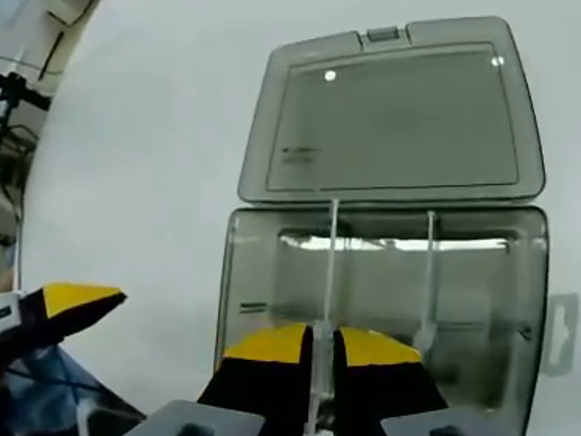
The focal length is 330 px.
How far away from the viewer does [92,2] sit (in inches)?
123.16

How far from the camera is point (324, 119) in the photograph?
0.626ft

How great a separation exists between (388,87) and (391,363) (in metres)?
0.15

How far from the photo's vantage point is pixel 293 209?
17.3 cm

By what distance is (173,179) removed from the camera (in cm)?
28.1

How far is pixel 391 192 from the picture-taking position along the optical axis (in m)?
0.16

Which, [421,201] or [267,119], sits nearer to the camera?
[421,201]

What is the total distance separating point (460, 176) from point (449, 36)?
0.09 meters

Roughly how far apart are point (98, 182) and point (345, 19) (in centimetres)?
32.6

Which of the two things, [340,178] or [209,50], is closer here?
[340,178]

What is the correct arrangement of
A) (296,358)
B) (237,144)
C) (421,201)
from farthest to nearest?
(237,144) > (421,201) > (296,358)

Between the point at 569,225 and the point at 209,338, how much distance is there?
24.8cm

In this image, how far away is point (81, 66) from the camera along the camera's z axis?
50.4cm

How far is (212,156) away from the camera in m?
0.26

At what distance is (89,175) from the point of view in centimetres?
37.0

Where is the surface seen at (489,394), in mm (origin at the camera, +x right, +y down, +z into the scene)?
(105, 102, 137)

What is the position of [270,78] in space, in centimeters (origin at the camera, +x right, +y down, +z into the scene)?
(-1.5, -9.4, 21.0)

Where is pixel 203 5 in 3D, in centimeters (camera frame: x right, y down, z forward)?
(-11.4, -25.5, 33.2)

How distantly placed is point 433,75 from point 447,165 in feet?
0.20

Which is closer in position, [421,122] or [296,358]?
[296,358]

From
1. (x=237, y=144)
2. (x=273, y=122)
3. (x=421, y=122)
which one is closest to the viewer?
(x=421, y=122)

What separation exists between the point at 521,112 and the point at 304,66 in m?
0.14

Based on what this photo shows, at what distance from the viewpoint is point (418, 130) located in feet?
0.54
